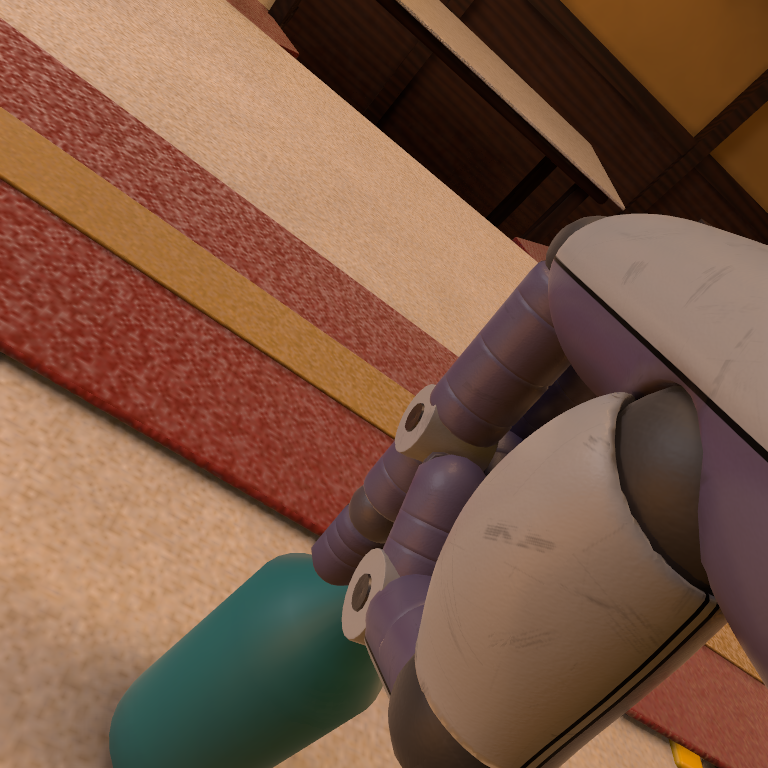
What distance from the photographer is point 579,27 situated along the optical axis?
3576 millimetres

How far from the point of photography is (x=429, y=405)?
15.5 centimetres

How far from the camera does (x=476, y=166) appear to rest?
4042 mm

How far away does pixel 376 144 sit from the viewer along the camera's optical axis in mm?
1182

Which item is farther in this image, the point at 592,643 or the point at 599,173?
the point at 599,173

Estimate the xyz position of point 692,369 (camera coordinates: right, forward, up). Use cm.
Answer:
(3.5, 8.0, 0.2)

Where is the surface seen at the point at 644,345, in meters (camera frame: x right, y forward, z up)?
(0.033, 0.090, 0.005)

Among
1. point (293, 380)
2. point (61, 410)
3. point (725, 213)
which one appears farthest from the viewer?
point (725, 213)

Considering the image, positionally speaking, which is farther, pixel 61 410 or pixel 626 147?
pixel 626 147

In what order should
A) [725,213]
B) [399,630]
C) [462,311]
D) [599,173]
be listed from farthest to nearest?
1. [725,213]
2. [599,173]
3. [462,311]
4. [399,630]

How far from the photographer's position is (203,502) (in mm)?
459

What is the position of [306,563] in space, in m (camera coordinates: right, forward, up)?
(-0.030, 0.277, -0.070)

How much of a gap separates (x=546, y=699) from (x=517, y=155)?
13.739 feet

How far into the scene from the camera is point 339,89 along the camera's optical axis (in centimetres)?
384.6

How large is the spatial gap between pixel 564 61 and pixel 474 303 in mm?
3209

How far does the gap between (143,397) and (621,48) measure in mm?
3930

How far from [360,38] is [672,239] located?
4008mm

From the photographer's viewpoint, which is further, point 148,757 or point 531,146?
point 531,146

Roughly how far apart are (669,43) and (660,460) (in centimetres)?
425.2

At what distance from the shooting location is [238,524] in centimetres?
46.6

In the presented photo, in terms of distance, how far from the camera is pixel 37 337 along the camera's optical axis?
44.0 cm

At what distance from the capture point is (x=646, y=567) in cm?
7.7

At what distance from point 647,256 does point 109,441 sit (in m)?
0.402
